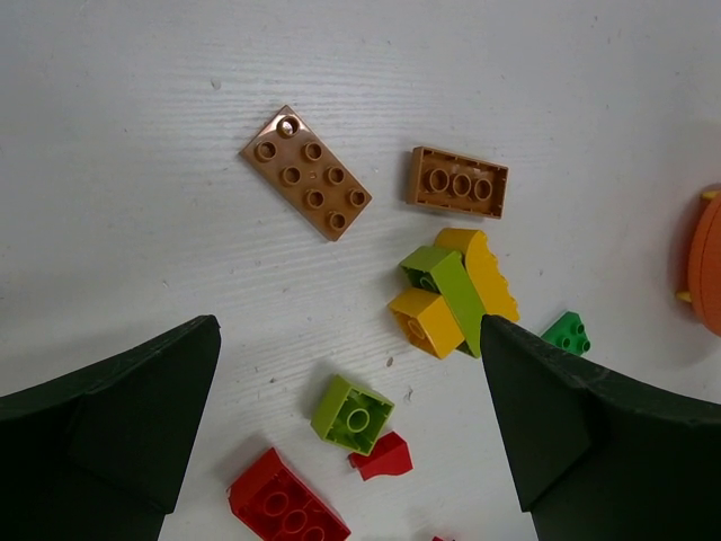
Query: Distance between end-effector fingertips and the red brick near <287, 505>?
A. 7 centimeters B. 2 centimeters C. 13 centimeters D. 4 centimeters
Result: C.
Query: Distance between end-effector fingertips and the lime brick near <353, 414>?
A. 10 centimeters B. 14 centimeters
Result: A.
Query: Distance between end-effector fingertips and the green brick near <567, 334>?
A. 23 centimeters B. 14 centimeters
Result: A.
Query: Distance between end-effector fingertips and the brown brick near <456, 182>?
A. 14 centimeters B. 8 centimeters
Result: A.
Query: Distance between end-effector fingertips and the brown flat plate near <306, 173>?
A. 45 centimeters B. 10 centimeters C. 21 centimeters D. 4 centimeters
Result: B.
